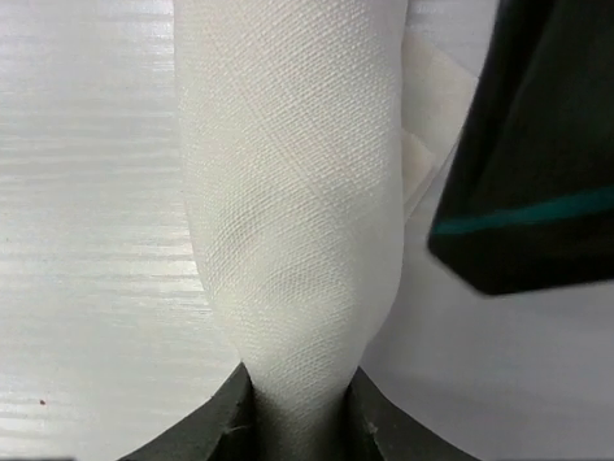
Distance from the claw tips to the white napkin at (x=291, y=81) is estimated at 8.0 cm.
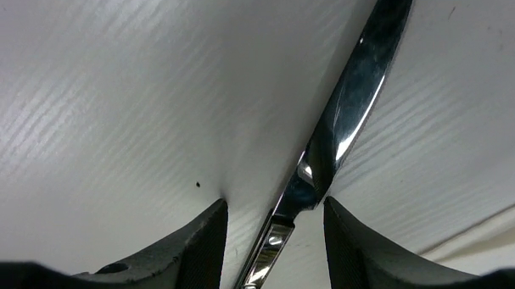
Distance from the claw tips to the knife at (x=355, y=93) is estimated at 6.2 cm.
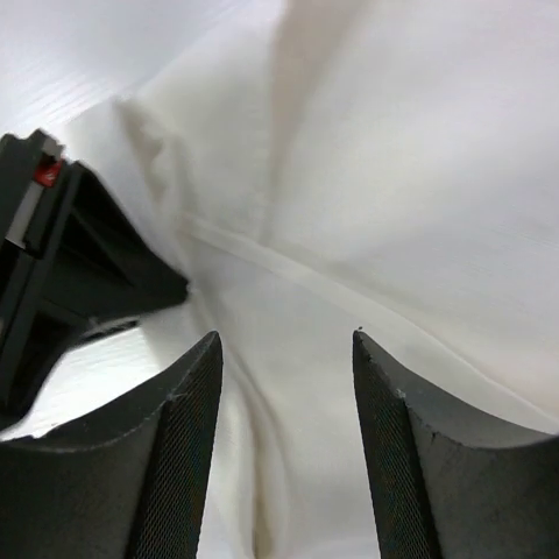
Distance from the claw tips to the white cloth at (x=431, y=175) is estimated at 8.8 cm.
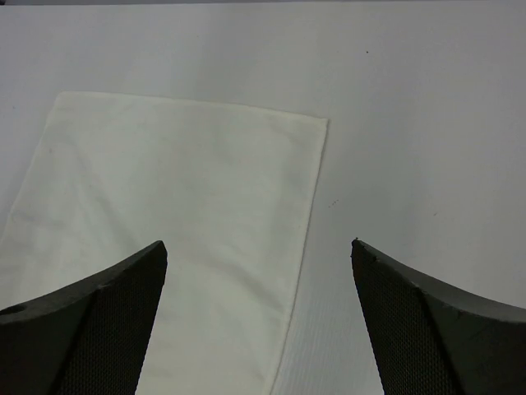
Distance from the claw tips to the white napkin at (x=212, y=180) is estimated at 28.5 cm.
